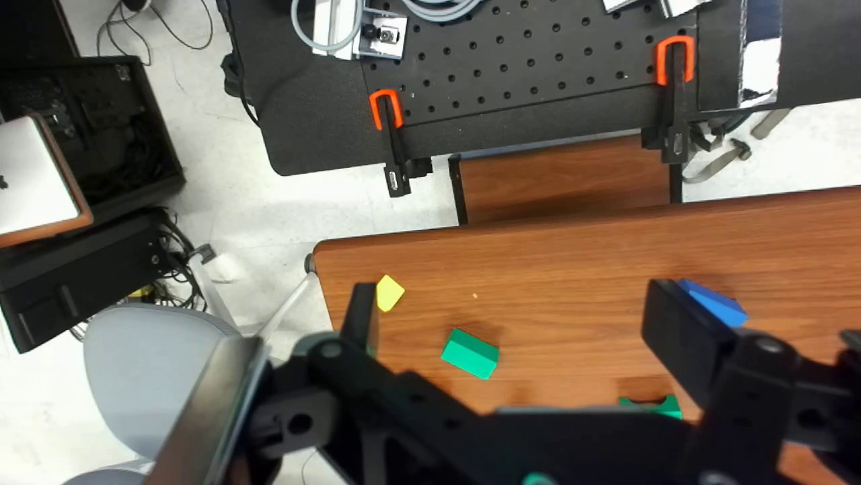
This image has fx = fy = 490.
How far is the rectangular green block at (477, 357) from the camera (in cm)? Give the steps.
Physical size ≈ 6.3 cm
Edges: (447, 342), (495, 366)
Apparent size = √((495 − 447)² + (366 − 342)²) = 54 px
Distance = focal length × physical size / apparent size = 490 × 6.3 / 54 = 57.2 cm
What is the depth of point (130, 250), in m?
1.45
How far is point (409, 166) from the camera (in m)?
0.55
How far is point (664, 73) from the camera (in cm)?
43.3
